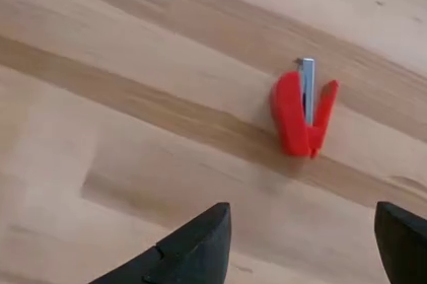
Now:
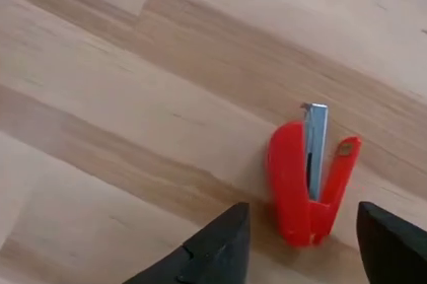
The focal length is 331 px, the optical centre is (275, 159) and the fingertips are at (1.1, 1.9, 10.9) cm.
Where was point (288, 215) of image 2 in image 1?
[291, 137]
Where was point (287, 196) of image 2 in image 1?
[290, 124]
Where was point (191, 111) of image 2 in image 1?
[211, 68]
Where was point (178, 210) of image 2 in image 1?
[209, 142]
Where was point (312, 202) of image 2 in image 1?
[308, 127]
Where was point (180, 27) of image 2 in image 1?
[199, 6]
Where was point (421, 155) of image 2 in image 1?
[381, 93]
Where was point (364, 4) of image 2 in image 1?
out of view
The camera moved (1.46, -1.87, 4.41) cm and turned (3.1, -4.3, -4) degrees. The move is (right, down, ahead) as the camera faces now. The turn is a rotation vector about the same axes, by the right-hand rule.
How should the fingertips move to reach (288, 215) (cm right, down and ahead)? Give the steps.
Same point in image 1: (291, 137)
Lens distortion: small
Corrected for the turn = (291, 137) rotated by (-3.1, 4.3, 4) degrees = (317, 157)
Disparity in y = 157 - 215 = -58 px
Pixels from centre = 157 - 159 = -2 px
Depth = (focal length * move down - pixels from centre * move ahead) / disparity = (331 * (-1.87) - (-2) * 4.41) / (-58) = (-618.97 - (-8.82)) / (-58) = -610.15 / (-58) = 10.5 cm
Right of the camera = (x - centre x) * depth / focal length = (288 - 275) * 10.5 / 331 = 0.4 cm
Down from the camera = (y - centre y) * depth / focal length = (215 - 159) * 10.5 / 331 = 1.8 cm
Offset = (right, down, depth) - fingertips = (0.4, 1.8, 10.5) - (1.1, 1.9, 10.9) = (-0.7, -0.1, -0.4) cm
Would the fingertips close on that exact spot? yes
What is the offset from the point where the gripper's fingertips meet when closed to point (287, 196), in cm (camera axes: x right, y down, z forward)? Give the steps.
Same point in image 1: (290, 124)
Lens distortion: small
Corrected for the turn = (290, 124) rotated by (-3.1, 4.3, 4) degrees = (317, 144)
Disparity in y = 144 - 196 = -52 px
Pixels from centre = 144 - 159 = -15 px
Depth = (focal length * move down - pixels from centre * move ahead) / disparity = (331 * (-1.87) - (-15) * 4.41) / (-52) = (-618.97 - (-66.15)) / (-52) = -552.82 / (-52) = 10.6 cm
Right of the camera = (x - centre x) * depth / focal length = (287 - 275) * 10.6 / 331 = 0.4 cm
Down from the camera = (y - centre y) * depth / focal length = (196 - 159) * 10.6 / 331 = 1.2 cm
Offset = (right, down, depth) - fingertips = (0.4, 1.2, 10.6) - (1.1, 1.9, 10.9) = (-0.7, -0.7, -0.3) cm
Would the fingertips close on that exact spot? yes
